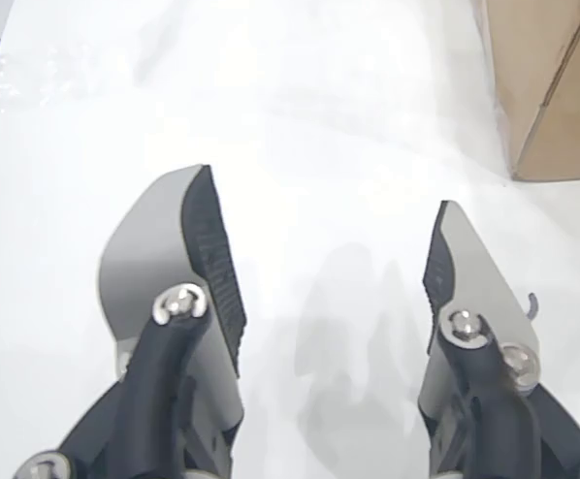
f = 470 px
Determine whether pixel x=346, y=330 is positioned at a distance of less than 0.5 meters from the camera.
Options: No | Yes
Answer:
Yes
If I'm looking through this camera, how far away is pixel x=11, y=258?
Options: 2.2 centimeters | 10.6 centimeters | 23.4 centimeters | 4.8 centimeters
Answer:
23.4 centimeters
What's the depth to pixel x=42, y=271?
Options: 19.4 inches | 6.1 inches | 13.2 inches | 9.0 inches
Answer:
9.0 inches
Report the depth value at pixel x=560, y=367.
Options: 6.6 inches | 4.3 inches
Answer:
6.6 inches
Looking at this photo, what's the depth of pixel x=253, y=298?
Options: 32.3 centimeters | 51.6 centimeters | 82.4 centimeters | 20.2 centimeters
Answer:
20.2 centimeters
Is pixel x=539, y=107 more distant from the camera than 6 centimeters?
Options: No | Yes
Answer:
Yes
